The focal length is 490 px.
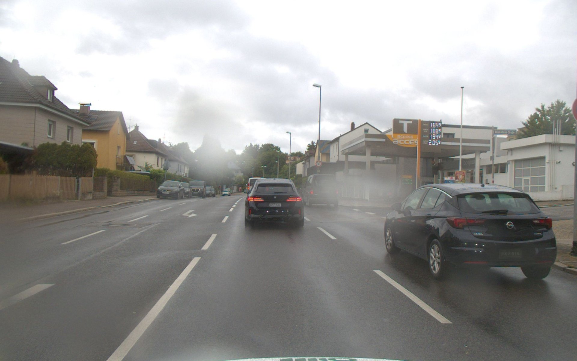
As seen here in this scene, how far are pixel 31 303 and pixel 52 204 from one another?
19280 millimetres

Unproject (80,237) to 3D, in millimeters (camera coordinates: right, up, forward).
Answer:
(-5498, -1469, 12568)

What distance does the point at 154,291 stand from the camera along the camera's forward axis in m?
6.58

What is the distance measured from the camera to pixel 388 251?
34.0 feet

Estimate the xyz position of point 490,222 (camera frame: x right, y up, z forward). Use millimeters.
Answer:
(2733, -587, 6712)

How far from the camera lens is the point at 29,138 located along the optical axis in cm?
3484

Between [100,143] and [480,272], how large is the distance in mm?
54767

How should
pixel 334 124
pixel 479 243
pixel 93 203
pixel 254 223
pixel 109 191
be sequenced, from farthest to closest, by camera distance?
pixel 334 124 > pixel 109 191 > pixel 93 203 > pixel 254 223 > pixel 479 243

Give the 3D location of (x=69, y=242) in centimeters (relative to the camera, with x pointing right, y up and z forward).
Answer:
(-521, -145, 1130)

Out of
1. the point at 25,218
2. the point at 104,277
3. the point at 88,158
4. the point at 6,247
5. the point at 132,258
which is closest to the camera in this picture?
the point at 104,277

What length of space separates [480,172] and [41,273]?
1519 inches

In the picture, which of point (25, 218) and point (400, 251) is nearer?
point (400, 251)

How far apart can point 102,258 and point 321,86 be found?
38216 mm

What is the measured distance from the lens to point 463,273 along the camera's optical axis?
6.75 meters

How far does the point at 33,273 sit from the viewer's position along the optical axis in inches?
307

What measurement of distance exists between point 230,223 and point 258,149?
3.59 metres

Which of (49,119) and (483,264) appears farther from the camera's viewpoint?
(49,119)

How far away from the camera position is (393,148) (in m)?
44.5

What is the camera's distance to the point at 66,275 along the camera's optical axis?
7.66m

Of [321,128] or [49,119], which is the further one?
[321,128]

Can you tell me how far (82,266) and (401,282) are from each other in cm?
541

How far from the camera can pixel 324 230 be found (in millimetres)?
14242

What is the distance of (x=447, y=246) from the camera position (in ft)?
23.8
